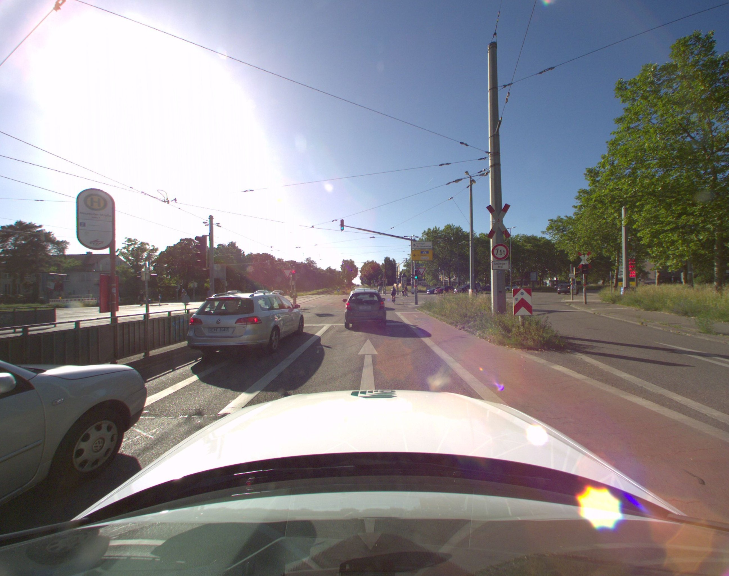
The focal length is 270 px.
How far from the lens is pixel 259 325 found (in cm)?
611

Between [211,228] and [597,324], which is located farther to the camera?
[597,324]

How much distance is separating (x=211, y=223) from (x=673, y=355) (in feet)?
43.1

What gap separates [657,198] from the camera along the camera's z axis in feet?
46.5

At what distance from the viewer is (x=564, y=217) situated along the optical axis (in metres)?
44.1

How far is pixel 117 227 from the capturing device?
562cm

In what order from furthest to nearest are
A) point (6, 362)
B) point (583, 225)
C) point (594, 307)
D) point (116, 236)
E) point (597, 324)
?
1. point (583, 225)
2. point (594, 307)
3. point (597, 324)
4. point (116, 236)
5. point (6, 362)

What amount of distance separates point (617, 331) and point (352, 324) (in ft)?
30.3

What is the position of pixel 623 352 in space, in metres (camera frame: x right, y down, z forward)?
(5.92, 1.52, 6.37)

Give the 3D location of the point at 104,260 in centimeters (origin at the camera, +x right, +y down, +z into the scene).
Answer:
(-7073, -688, 7266)

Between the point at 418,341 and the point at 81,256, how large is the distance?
104817 mm

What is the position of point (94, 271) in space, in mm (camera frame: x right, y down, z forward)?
(-70603, -3696, 69935)

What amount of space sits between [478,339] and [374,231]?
16.6 m

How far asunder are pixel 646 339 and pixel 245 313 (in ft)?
35.8

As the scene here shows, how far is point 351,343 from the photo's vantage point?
7.88 meters

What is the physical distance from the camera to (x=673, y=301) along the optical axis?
43.5ft

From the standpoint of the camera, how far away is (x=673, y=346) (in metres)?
6.95

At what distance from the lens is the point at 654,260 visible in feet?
57.6

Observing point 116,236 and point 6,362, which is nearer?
point 6,362

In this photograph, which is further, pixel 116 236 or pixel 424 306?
pixel 424 306

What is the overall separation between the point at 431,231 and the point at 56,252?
83639 mm

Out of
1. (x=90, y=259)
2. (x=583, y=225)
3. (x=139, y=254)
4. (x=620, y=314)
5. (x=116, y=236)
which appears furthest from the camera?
(x=90, y=259)

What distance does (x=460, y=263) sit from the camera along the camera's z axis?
67562 mm
